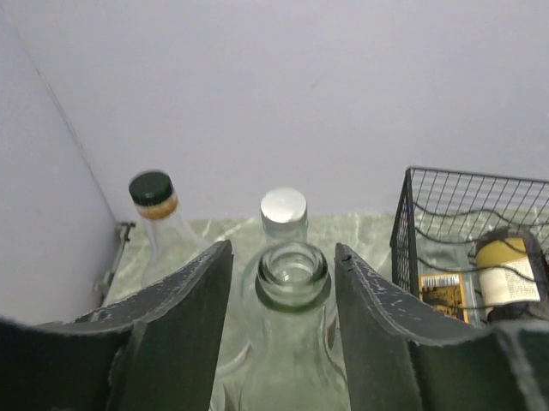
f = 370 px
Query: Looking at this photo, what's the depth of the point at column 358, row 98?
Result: Maybe 444 millimeters.
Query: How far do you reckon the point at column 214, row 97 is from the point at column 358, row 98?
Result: About 173 millimeters apart.
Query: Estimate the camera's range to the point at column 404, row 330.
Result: Maybe 64 millimeters.
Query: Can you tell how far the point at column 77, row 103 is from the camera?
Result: The point at column 77, row 103 sits about 461 millimeters away.
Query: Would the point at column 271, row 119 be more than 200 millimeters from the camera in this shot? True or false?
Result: true
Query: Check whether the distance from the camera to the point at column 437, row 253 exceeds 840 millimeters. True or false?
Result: false
